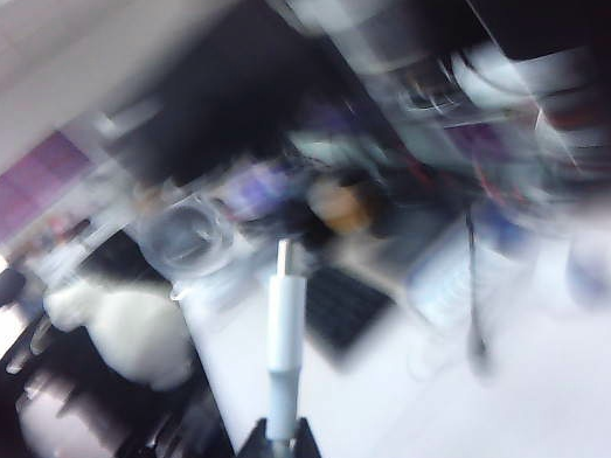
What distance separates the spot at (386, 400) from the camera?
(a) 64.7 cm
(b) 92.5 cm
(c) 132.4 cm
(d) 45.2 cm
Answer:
(a)
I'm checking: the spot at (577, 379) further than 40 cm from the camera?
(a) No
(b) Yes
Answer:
(b)
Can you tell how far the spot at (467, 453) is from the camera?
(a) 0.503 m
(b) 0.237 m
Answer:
(a)
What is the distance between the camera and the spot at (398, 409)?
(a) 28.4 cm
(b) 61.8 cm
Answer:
(b)
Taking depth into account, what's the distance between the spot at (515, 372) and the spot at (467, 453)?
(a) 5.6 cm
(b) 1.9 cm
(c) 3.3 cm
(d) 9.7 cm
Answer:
(d)
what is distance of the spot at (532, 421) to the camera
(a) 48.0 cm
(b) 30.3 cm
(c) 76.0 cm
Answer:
(a)
